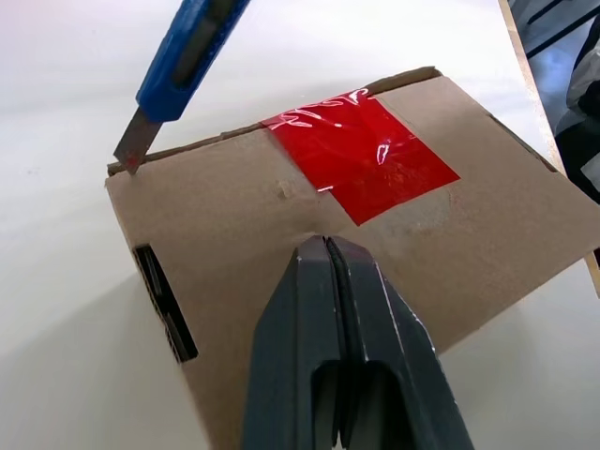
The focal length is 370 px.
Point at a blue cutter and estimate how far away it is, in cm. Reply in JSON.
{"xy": [183, 56], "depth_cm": 8.2}
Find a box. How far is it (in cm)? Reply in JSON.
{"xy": [235, 235], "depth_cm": 10.4}
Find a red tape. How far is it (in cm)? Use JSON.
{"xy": [366, 155], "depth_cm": 12.6}
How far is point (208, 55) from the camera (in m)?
0.082
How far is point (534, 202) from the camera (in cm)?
11.9
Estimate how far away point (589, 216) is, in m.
0.117
